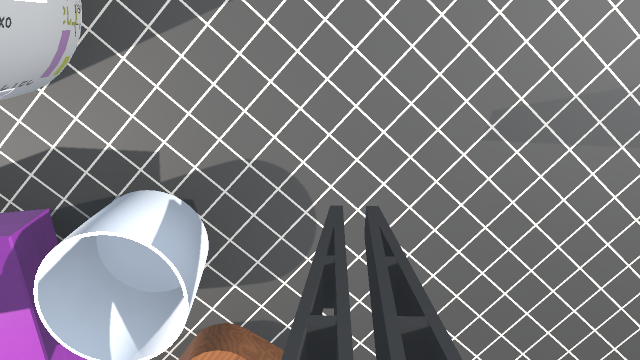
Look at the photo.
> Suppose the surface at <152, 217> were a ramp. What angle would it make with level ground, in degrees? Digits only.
88
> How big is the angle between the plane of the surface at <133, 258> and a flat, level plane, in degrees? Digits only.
0
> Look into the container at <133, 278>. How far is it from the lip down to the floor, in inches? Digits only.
2
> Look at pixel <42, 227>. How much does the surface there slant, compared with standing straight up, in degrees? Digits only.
0
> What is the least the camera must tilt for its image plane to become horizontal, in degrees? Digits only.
18
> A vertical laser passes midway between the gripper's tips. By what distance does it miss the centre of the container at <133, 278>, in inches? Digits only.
4
